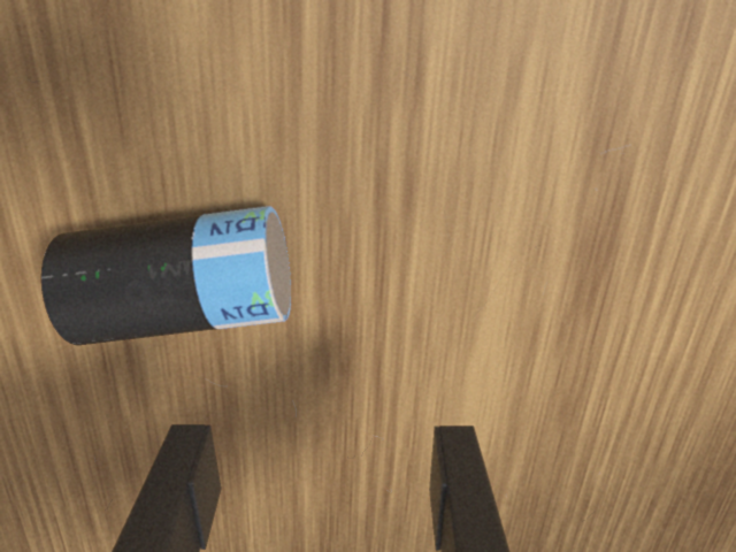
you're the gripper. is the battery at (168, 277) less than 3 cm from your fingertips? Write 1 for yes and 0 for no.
0
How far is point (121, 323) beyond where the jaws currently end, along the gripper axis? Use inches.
1.3 in
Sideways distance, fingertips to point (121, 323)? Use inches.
Left 2.2 in
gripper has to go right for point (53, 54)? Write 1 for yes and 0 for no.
0
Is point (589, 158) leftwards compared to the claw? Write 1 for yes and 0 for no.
0
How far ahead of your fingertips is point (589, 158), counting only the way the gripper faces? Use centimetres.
6.9 cm
